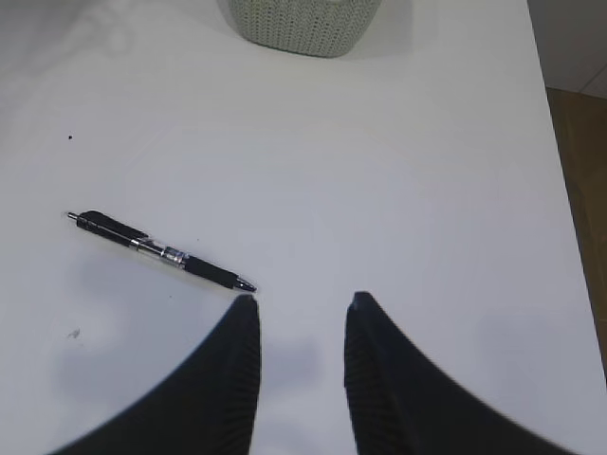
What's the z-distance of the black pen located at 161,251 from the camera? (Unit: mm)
338 millimeters
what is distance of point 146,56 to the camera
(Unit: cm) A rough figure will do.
43 centimeters
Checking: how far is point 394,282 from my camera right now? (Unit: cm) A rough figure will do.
37 centimeters
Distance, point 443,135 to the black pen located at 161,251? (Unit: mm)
279 millimeters
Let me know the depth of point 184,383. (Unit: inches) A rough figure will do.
3 inches
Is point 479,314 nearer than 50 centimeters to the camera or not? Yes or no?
yes
